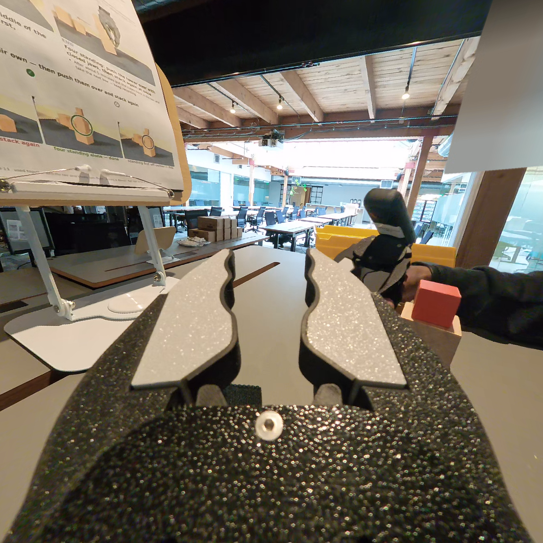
| the spot at pixel column 189, row 73 depth from viewpoint | 2739 millimeters |
| the spot at pixel column 499, row 257–the spot at pixel column 306, row 384 distance | 4905 millimeters |
| sensor-to-spot at pixel column 275, row 255 distance | 702 millimeters |
| camera distance the spot at pixel column 75, row 157 minus the spot at pixel column 540, row 399 | 48 millimeters |
| farther of the spot at pixel column 362, row 341 and the spot at pixel column 499, row 257 | The spot at pixel column 499, row 257 |
| Distance (the spot at pixel column 275, row 255, the spot at pixel column 189, row 73) | 3258 millimeters |
| d(the spot at pixel column 540, row 399, the spot at pixel column 362, row 341) | 300 millimeters |
